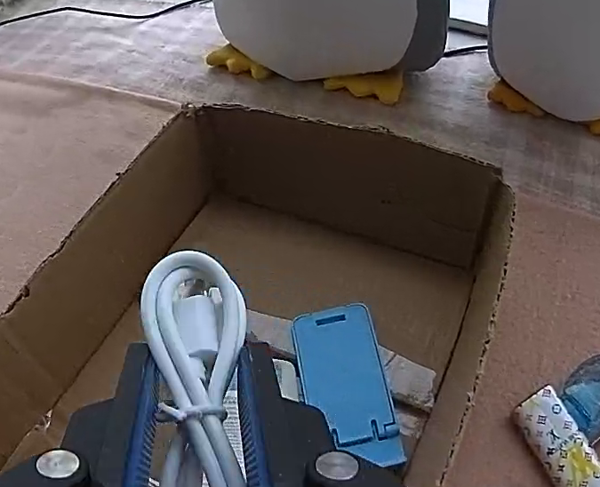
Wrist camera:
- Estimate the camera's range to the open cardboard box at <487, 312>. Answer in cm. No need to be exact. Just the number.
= 19
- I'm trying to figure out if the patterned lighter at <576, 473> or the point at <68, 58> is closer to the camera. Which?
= patterned lighter at <576, 473>
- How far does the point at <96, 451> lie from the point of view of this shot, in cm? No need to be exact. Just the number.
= 8
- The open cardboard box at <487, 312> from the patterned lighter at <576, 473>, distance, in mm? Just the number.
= 87
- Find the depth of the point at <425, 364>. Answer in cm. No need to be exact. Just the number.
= 24
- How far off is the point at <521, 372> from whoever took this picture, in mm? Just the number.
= 241
